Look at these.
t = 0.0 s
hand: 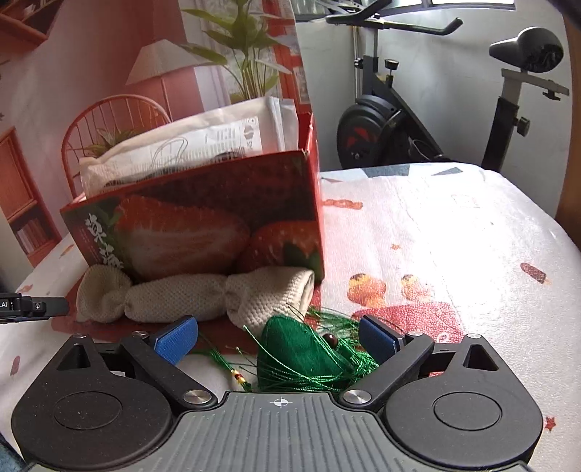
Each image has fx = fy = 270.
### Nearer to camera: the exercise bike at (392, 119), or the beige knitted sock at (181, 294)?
The beige knitted sock

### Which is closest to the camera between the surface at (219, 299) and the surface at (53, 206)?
The surface at (219, 299)

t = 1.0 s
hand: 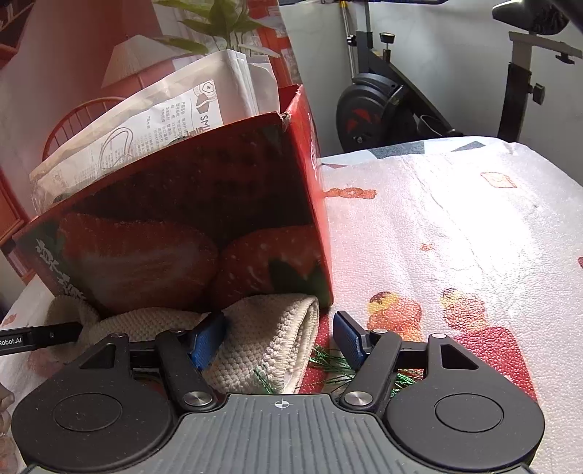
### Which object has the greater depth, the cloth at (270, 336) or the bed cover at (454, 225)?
The bed cover

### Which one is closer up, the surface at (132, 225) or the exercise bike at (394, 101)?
The surface at (132, 225)

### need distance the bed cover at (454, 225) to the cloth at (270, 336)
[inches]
7.5 in

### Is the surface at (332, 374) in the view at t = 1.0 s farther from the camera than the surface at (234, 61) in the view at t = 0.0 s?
Nope

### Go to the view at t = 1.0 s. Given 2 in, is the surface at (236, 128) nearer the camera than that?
Nope

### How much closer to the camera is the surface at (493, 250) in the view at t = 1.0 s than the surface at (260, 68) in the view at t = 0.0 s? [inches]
24.0 in

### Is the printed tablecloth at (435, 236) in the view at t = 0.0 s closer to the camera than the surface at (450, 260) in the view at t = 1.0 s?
Nope

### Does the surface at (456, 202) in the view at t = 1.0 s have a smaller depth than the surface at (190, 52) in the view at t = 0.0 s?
Yep

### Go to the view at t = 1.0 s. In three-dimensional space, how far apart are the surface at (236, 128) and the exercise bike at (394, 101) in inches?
35.4 in

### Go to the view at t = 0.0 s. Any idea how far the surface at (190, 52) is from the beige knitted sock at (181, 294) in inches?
32.9 in

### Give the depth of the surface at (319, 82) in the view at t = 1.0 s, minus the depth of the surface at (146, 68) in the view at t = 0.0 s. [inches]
18.7 in

